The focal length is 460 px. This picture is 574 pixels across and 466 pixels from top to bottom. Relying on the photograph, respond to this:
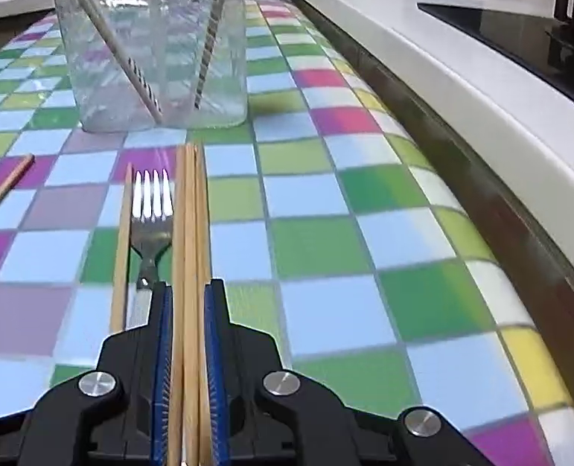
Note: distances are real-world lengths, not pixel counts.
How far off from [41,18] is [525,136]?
0.919m

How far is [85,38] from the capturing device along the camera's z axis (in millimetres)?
306

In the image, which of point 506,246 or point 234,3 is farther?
point 234,3

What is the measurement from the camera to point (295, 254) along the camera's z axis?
0.796 feet

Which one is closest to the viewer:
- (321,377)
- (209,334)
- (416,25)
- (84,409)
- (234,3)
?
(84,409)

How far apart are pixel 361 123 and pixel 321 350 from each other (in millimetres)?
220

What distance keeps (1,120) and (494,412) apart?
445mm

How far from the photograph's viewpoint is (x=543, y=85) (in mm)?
327

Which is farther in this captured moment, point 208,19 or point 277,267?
point 208,19

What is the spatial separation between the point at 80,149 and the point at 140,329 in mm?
278

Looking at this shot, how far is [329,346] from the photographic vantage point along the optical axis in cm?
19.7

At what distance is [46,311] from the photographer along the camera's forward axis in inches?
7.84

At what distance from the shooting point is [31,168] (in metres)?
0.302

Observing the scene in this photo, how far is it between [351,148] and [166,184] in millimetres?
136

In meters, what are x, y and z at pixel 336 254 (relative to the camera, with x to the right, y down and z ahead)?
(0.027, 0.012, 0.243)

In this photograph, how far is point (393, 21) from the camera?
45.2 cm

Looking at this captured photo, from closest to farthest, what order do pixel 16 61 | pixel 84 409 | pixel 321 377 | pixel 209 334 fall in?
1. pixel 84 409
2. pixel 209 334
3. pixel 321 377
4. pixel 16 61

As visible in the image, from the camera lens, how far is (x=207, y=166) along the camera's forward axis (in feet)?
1.012

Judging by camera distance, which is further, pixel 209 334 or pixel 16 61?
pixel 16 61

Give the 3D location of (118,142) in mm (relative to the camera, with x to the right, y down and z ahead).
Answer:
(-131, -71, 335)

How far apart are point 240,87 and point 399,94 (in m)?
0.176

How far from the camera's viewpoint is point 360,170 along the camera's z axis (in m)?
0.308

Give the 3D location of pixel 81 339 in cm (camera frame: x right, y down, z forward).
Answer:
(-9.1, 5.1, 18.9)
